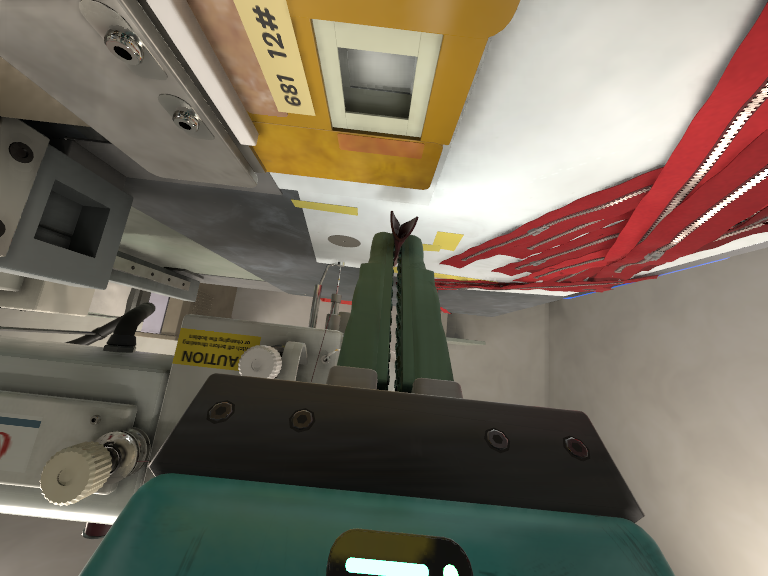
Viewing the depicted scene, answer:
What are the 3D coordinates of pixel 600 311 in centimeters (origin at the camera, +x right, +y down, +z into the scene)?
(204.1, 22.2, 281.2)

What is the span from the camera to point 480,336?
358.3 cm

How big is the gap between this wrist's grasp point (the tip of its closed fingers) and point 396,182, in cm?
3.4

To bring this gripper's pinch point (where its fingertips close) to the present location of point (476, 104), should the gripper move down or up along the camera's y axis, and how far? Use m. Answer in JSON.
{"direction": "up", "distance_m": 0.049}

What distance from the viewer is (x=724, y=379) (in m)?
1.763

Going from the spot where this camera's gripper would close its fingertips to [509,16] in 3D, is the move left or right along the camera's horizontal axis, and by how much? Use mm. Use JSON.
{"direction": "right", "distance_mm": 24}

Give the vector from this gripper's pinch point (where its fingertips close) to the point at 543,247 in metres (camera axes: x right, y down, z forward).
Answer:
(0.125, -0.011, 0.080)

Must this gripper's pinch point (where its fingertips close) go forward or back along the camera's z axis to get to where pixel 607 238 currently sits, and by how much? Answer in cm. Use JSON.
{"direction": "forward", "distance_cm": 4.6}

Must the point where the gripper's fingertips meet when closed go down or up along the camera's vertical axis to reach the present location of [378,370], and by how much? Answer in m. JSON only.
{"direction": "down", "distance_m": 0.045}

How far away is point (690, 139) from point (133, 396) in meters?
0.343

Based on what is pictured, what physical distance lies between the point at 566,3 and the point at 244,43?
9.1cm

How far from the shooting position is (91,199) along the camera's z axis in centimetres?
18.3

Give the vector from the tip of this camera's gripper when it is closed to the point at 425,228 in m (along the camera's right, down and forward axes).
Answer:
(0.026, -0.025, 0.072)

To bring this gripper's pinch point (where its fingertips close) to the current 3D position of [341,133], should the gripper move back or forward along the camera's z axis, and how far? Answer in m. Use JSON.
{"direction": "back", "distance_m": 0.045}

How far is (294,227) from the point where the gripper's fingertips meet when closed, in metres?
0.138

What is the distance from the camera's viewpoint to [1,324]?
3.444 meters

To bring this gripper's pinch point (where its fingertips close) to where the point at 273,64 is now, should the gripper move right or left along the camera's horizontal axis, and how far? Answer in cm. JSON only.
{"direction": "left", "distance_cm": 4.1}

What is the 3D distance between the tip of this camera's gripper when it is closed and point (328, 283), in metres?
0.355

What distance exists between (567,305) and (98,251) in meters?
3.841

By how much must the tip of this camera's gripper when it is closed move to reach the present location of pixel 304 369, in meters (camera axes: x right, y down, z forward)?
(-0.065, 0.083, 0.053)
